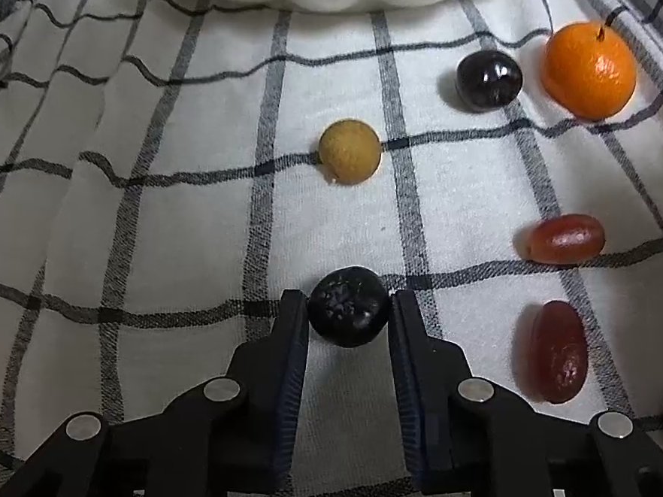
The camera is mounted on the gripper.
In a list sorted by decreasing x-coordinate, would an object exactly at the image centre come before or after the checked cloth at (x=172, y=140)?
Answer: Before
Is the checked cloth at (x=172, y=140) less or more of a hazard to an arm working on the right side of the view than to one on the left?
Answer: Less
